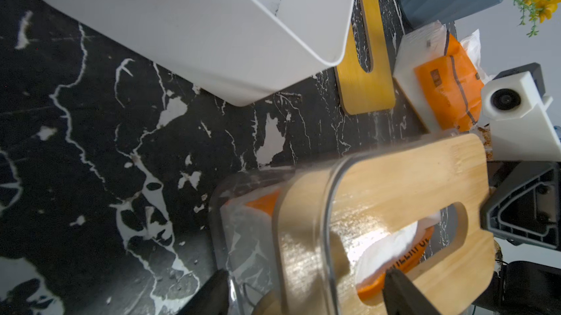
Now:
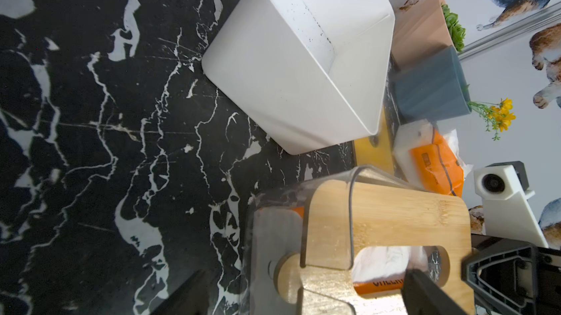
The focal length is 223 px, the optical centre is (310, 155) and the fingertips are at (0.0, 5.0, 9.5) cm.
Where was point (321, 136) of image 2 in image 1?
[262, 85]
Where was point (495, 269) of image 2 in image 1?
[515, 203]
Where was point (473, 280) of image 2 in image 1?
[494, 226]
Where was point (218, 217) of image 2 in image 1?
[131, 217]
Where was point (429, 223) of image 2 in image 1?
[441, 181]
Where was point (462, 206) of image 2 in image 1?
[477, 143]
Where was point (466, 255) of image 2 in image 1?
[484, 199]
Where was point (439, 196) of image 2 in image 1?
[450, 140]
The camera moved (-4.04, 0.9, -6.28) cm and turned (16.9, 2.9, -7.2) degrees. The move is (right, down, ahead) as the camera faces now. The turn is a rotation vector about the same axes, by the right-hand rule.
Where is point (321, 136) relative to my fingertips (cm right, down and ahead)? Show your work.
Same point in image 1: (262, 85)
Lens distortion: small
Without the rotation = (262, 85) rotated by (-16.9, -2.9, 7.2) degrees = (258, 147)
Parallax in x = 258 - 321 = -63 px
Pixels from centre = 258 - 310 = -52 px
Depth = (focal length * move right - pixels from centre * move ahead) / parallax = (223 * (-4.04) - (-52) * (-6.28)) / (-63) = (-900.92 - 326.56) / (-63) = -1227.48 / (-63) = 19.5 cm
Right of the camera: about 1.0 cm
Down from the camera: about -1.5 cm
From the fingertips = (right, down, depth) - fingertips = (1.0, -1.5, 19.5) - (0.0, 5.0, 9.5) = (1.0, -6.5, 10.0) cm
Between the fingers? no
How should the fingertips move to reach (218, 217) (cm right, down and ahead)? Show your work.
Same point in image 1: (131, 217)
Lens distortion: small
Without the rotation = (131, 217) rotated by (-16.9, -2.9, 7.2) degrees = (75, 272)
Parallax in x = 75 - 218 = -143 px
Pixels from centre = 75 - 310 = -235 px
Depth = (focal length * move right - pixels from centre * move ahead) / parallax = (223 * (-4.04) - (-235) * (-6.28)) / (-143) = (-900.92 - 1475.8) / (-143) = -2376.72 / (-143) = 16.6 cm
Right of the camera: about -6.8 cm
Down from the camera: about 4.3 cm
From the fingertips = (right, down, depth) - fingertips = (-6.8, 4.3, 16.6) - (0.0, 5.0, 9.5) = (-6.8, -0.7, 7.1) cm
Between the fingers? no
